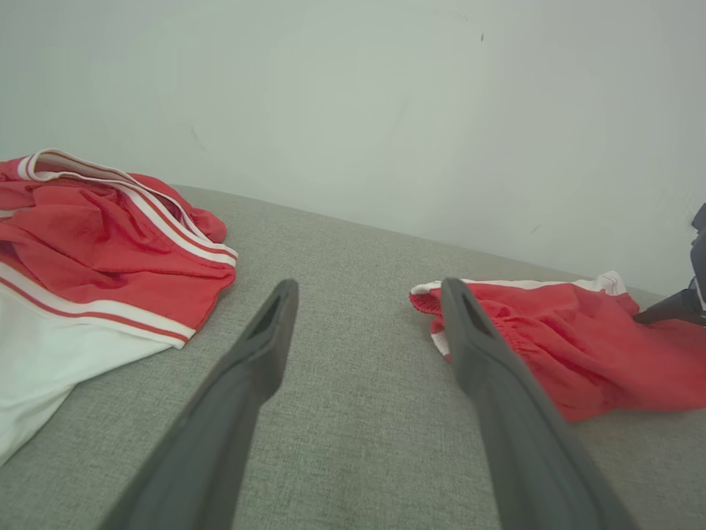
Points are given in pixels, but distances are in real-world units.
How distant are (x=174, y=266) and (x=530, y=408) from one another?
10.58 inches

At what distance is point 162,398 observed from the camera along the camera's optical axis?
205 millimetres

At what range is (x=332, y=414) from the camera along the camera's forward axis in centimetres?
21.1

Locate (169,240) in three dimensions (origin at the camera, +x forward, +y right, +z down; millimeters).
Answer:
(294, -148, -20)

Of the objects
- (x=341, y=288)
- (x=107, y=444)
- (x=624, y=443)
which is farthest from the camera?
(x=341, y=288)

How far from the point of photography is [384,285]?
331mm

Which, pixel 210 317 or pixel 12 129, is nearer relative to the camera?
pixel 210 317

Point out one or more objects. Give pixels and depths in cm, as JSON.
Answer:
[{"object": "bare pale wall", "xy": [365, 96], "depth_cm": 55.4}]

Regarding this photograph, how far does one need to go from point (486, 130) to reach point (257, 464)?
55.2 cm

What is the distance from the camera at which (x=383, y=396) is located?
8.89 inches

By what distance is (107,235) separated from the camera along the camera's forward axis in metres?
0.28

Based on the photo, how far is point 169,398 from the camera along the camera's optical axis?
20.6cm

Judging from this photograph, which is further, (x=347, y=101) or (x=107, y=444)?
(x=347, y=101)

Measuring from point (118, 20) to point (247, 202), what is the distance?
37.2cm

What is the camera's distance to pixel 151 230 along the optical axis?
0.955 ft

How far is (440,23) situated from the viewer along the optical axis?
500 mm

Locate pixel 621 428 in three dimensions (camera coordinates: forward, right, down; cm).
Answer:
(23.4, 19.0, 11.6)

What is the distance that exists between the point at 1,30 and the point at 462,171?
0.79 metres
